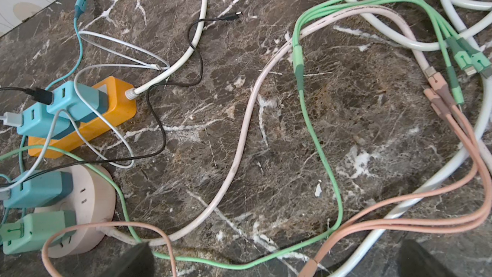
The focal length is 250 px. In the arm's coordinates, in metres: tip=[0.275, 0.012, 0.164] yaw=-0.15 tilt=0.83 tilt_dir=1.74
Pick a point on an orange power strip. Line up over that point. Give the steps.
Orange power strip: at (121, 111)
Going straight down, the gripper lands at: (327, 219)
Offset right in the image ≈ -0.252 m
Offset up in the image ≈ 0.119 m
Image right, in the arm's axes = (cos(yaw), sin(yaw)) = (cos(-0.15), sin(-0.15)) = (0.989, -0.149)
Image up, in the arm's axes = (-sin(yaw), cos(yaw)) = (0.149, 0.989)
Move = offset right * image right + offset up * image up = -0.252 * (0.989, -0.149) + 0.119 * (0.149, 0.989) = (-0.231, 0.155) m
Target = tip + move = (0.275, 0.012) + (-0.231, 0.155) = (0.044, 0.167) m
Distance to move = sqrt((-0.231)^2 + 0.155^2) = 0.278 m
Lined up before the move (within 0.02 m)? 0.278 >= 0.02, so no
